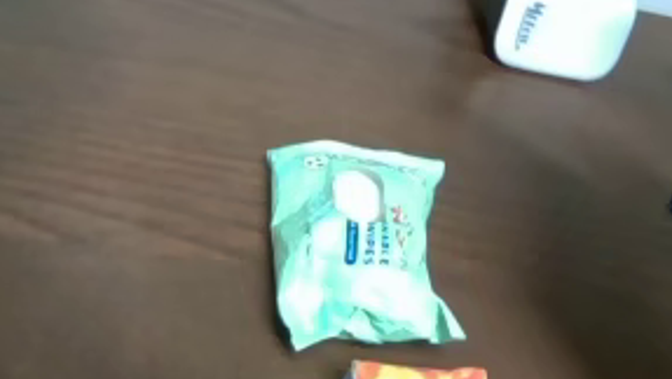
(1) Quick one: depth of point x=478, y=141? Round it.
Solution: 0.44m
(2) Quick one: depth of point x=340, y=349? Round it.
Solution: 0.30m
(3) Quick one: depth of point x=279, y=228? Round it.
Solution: 0.32m
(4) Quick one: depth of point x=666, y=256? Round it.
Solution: 0.40m
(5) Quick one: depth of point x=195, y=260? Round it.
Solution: 0.31m
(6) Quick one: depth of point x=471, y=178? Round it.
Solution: 0.41m
